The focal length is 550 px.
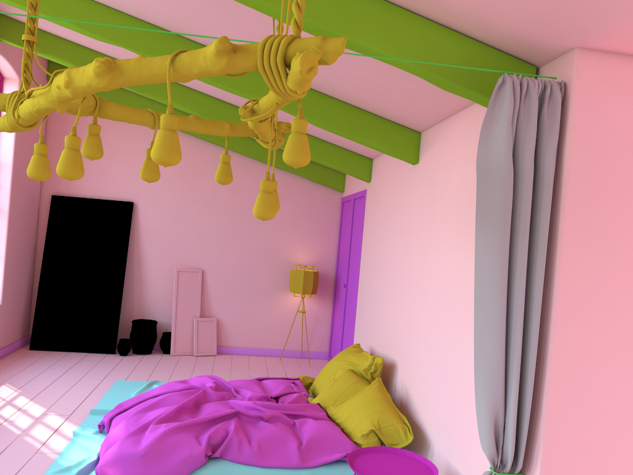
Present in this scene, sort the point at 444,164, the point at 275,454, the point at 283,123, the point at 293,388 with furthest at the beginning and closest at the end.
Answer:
the point at 293,388 > the point at 444,164 > the point at 275,454 > the point at 283,123

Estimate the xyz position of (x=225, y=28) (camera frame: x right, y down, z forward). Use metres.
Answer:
(-0.69, -1.63, 4.15)

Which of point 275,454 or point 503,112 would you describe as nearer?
point 503,112

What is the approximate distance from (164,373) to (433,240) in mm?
4215

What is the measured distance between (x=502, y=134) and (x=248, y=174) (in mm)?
6071

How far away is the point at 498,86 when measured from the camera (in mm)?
2740

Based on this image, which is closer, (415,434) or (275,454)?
(275,454)

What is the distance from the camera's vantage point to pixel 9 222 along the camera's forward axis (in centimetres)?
704

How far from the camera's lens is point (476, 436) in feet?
11.2

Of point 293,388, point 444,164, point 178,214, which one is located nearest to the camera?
point 444,164

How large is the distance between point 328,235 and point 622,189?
6052 millimetres

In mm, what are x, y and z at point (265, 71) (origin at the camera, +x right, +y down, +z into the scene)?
(-167, -563, 1790)

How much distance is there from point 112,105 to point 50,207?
5973 mm

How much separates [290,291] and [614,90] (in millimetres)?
6059

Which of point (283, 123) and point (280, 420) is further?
point (280, 420)

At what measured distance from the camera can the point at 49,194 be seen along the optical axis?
8056mm

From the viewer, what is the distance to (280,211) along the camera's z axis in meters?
8.54

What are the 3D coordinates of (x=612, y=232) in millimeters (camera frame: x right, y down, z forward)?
(1488, -58, 2752)

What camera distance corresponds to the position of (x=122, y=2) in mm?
4387

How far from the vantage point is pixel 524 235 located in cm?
274

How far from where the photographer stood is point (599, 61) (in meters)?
2.73

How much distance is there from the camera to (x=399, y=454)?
151 inches

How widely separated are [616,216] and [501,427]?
1212mm
